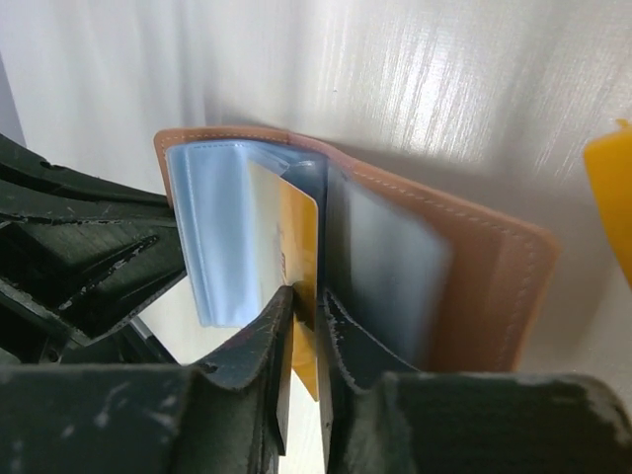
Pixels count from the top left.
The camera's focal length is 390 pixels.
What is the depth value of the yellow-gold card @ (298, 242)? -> The camera is 12.8 centimetres from the yellow-gold card @ (298, 242).
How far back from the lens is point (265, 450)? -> Somewhere near 6.4 centimetres.
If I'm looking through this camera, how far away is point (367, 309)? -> 12.7 centimetres from the camera.
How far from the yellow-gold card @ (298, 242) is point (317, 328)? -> Estimated: 3.0 centimetres.
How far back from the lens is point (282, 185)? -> Close to 12.8 centimetres.
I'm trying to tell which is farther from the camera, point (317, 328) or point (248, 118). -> I think point (248, 118).
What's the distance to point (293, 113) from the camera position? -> About 14.1 centimetres from the camera.
